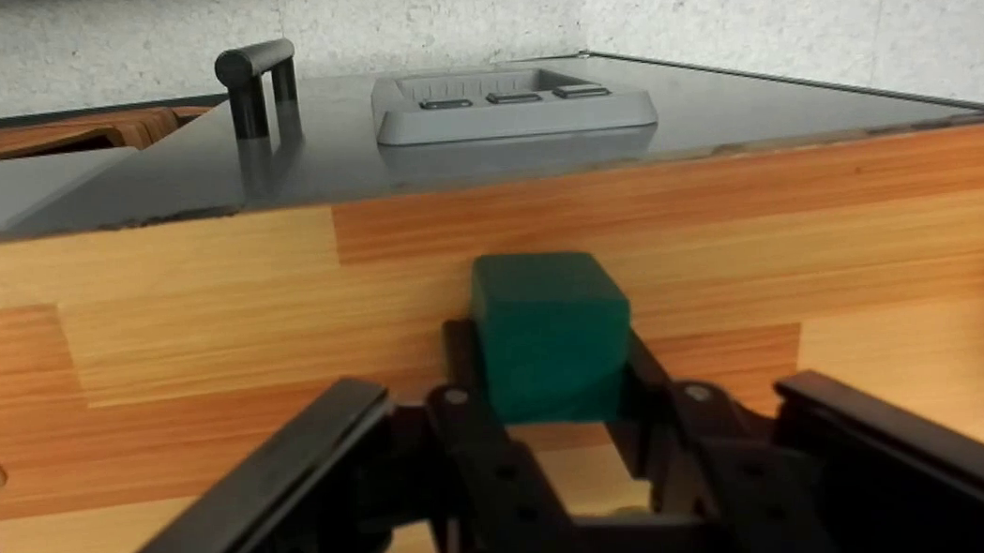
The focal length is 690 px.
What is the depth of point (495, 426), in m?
0.116
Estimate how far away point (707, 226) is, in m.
0.171
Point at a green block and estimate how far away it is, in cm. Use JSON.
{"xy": [557, 353], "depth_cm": 14.3}
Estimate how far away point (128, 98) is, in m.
0.719
